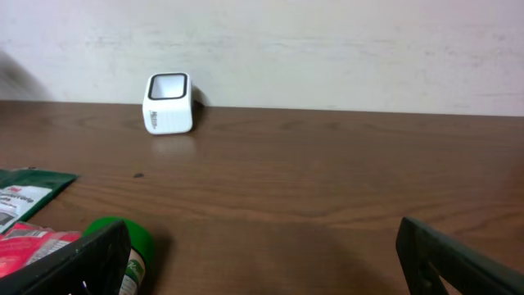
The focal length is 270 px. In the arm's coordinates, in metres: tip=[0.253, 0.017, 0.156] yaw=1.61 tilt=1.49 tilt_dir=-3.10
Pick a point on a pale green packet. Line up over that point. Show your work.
Pale green packet: pixel (31, 185)
Going straight down, the gripper lands: below the picture
Error right in the picture ≈ -0.321 m
Error up in the picture ≈ 0.224 m
Picture right, in the arm's axes = (cos(yaw), sin(yaw)) = (cos(1.61), sin(1.61)) = (-0.039, 0.999)
Picture up, in the arm's axes = (-sin(yaw), cos(yaw)) = (-0.999, -0.039)
Move = error right × picture right + error up × picture up = -0.321 × (-0.039, 0.999) + 0.224 × (-0.999, -0.039) = (-0.211, -0.329) m
Target = tip + move = (0.253, 0.017) + (-0.211, -0.329) = (0.042, -0.312) m
Length of the move = √((-0.211)² + (-0.329)²) = 0.391 m
Already lined up (within 0.02 m)? 0.391 ≥ 0.02, so no
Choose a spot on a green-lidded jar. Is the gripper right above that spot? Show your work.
Green-lidded jar: pixel (142, 244)
Going straight down, the gripper lands: below the picture
Error right in the picture ≈ -0.108 m
Error up in the picture ≈ 0.098 m
Picture right, in the arm's axes = (cos(yaw), sin(yaw)) = (cos(1.61), sin(1.61)) = (-0.039, 0.999)
Picture up, in the arm's axes = (-sin(yaw), cos(yaw)) = (-0.999, -0.039)
Move = error right × picture right + error up × picture up = -0.108 × (-0.039, 0.999) + 0.098 × (-0.999, -0.039) = (-0.094, -0.112) m
Target = tip + move = (0.253, 0.017) + (-0.094, -0.112) = (0.159, -0.095) m
Length of the move = √((-0.094)² + (-0.112)²) = 0.146 m
Lined up (within 0.02 m)? 0.146 ≥ 0.02, so no
